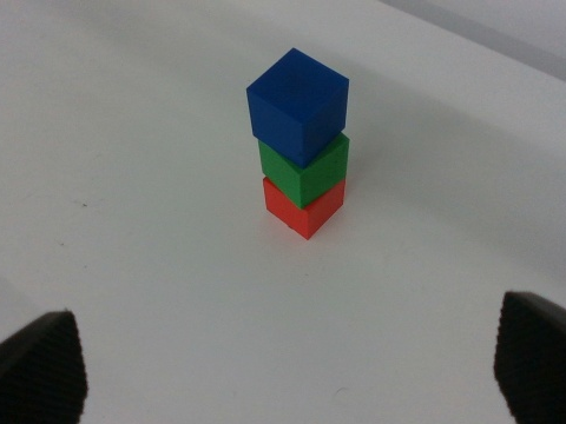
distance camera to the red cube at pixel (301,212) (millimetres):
440
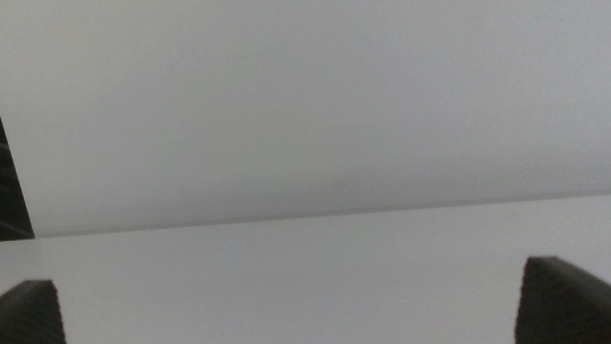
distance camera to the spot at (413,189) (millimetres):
659
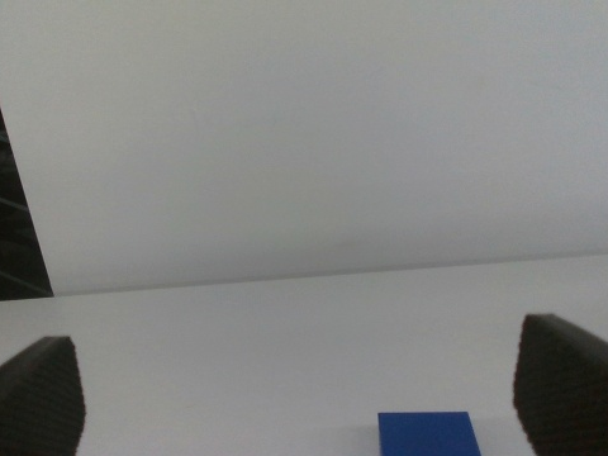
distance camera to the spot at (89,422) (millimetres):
415
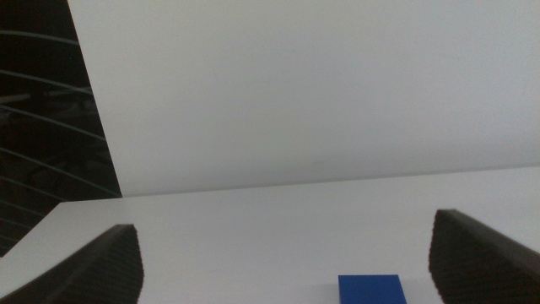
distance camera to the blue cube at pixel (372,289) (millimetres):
320
